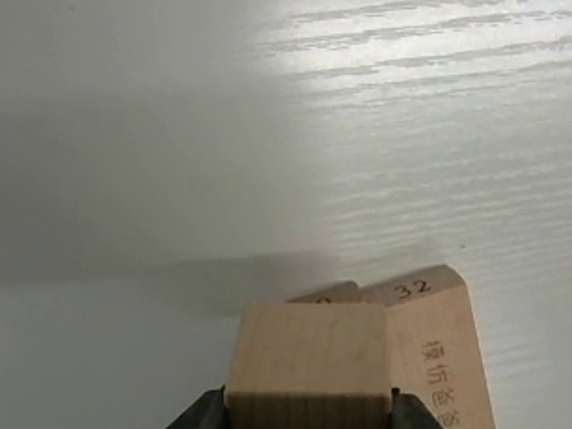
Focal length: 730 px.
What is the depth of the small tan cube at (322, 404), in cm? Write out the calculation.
True size ≈ 2.9 cm
Endpoints: (228, 404), (390, 404)
Size in the image = 390 - 228 = 162 px
Depth = focal length * true size / size in the image = 730 * 2.9 / 162 = 13.1 cm
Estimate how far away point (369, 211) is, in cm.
18.0
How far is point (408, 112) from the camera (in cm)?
17.2
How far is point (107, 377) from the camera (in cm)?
18.6
